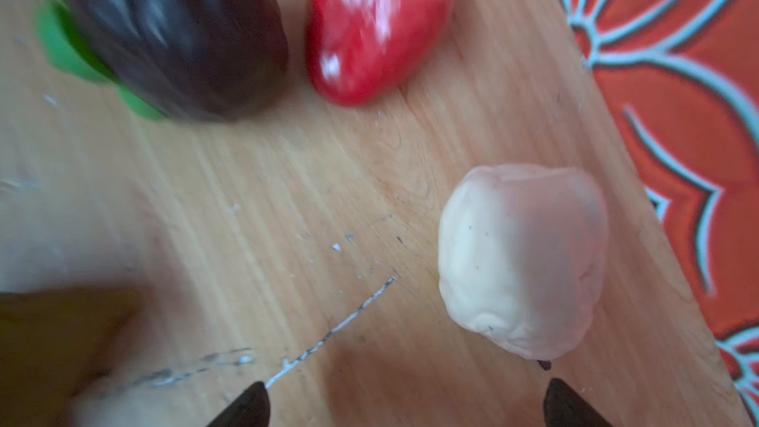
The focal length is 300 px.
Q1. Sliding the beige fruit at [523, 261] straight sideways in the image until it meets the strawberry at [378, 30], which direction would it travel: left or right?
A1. left

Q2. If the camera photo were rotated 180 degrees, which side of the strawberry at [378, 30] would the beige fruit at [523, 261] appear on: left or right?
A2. left

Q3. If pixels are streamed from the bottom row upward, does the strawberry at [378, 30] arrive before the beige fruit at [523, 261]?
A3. no

